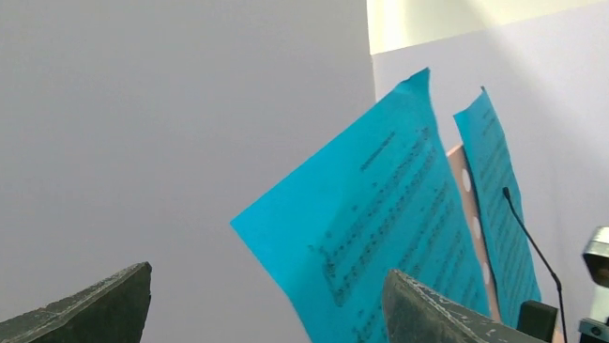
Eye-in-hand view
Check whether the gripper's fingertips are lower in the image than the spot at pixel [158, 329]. no
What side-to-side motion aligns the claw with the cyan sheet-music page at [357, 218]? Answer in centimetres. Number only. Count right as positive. 4.5
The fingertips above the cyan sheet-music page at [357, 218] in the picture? no
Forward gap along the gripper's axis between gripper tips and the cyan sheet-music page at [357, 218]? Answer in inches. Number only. 2.1
